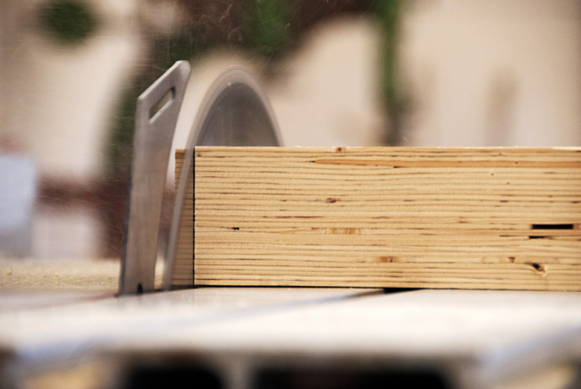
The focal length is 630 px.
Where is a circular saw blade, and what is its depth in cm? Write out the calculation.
Pixel: (222, 127)
Edge pixels: (163, 288), (252, 77)
Apparent size = sqrt((252 - 163)^2 + (288 - 77)^2) = 229 px
Actual size: about 15.7 cm
Depth = focal length * actual size / apparent size = 630 * 15.7 / 229 = 43.2 cm
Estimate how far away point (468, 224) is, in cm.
36.5
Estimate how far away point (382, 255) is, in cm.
36.8
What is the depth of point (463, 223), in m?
0.36
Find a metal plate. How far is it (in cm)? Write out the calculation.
Pixel: (149, 176)
Edge pixels: (132, 292), (172, 66)
Apparent size = sqrt((172 - 132)^2 + (292 - 66)^2) = 230 px
Actual size: about 12.0 cm
Depth = focal length * actual size / apparent size = 630 * 12.0 / 230 = 32.9 cm
